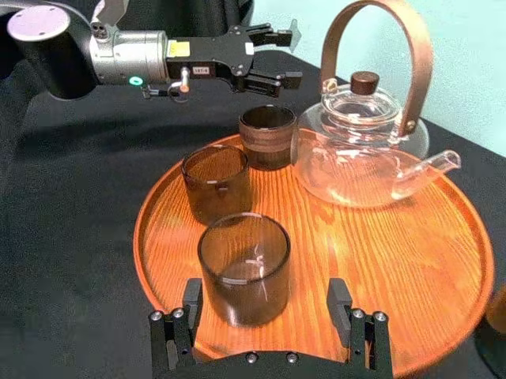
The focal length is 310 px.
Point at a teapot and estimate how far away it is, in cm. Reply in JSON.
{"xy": [353, 140], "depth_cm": 29.4}
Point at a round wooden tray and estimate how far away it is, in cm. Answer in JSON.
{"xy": [413, 260], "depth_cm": 27.1}
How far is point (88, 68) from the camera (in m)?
0.335
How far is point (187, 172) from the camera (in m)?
0.315
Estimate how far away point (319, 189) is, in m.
0.325
